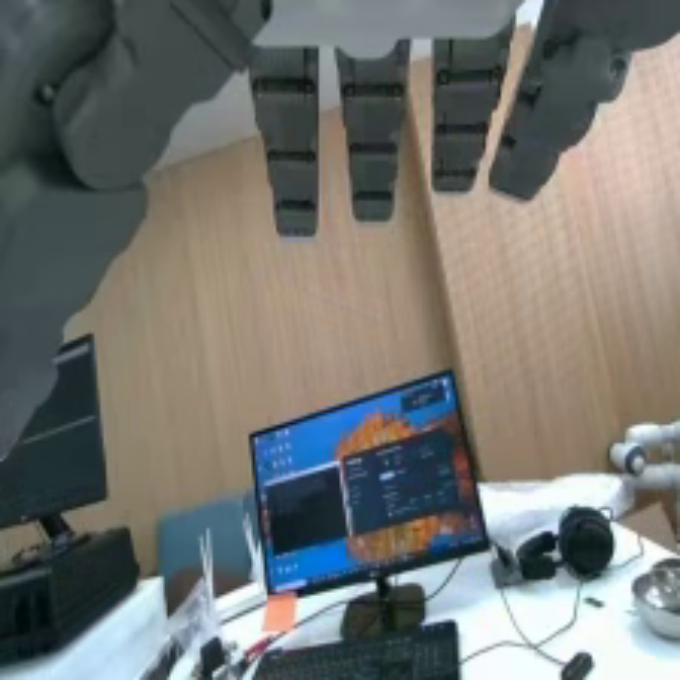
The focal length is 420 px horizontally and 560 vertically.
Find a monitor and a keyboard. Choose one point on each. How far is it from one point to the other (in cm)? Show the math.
Monitor: pixel (380, 484), depth ≈ 101.5 cm
Keyboard: pixel (429, 654), depth ≈ 79.4 cm
Offset in the image plane ≈ 20.4 cm
Depth offset = 101.5 - 79.4 = 22.1 cm
Straight-line distance = sqrt(offset in the image plane^2 + depth offset^2) = sqrt(20.4^2 + 22.1^2) = 30.1 cm
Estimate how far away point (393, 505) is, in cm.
100.1
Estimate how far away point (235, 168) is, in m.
2.986
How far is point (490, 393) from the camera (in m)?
2.466
